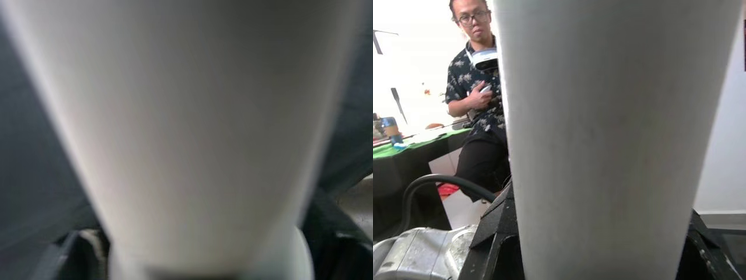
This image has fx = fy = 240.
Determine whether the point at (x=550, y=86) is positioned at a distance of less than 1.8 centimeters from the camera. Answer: no
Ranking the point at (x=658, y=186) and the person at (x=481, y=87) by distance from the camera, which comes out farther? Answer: It's the person at (x=481, y=87).
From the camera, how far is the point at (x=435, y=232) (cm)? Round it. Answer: I'd say 20 centimeters.
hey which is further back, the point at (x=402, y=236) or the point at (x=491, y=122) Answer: I think the point at (x=491, y=122).
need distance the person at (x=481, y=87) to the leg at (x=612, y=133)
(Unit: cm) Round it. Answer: Estimated: 128 centimeters.
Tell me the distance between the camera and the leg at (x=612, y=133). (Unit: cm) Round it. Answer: About 5 centimeters from the camera.
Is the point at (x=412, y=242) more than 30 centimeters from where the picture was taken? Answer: no
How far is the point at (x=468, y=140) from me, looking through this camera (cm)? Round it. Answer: The point at (x=468, y=140) sits about 109 centimeters away.
